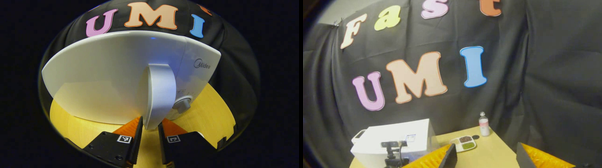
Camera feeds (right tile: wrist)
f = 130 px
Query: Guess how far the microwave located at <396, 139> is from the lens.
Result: 48 cm
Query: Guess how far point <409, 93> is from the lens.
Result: 81 cm
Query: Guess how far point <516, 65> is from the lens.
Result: 82 cm
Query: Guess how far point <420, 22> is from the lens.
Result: 76 cm
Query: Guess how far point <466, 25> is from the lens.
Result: 78 cm
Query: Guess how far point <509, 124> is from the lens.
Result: 92 cm
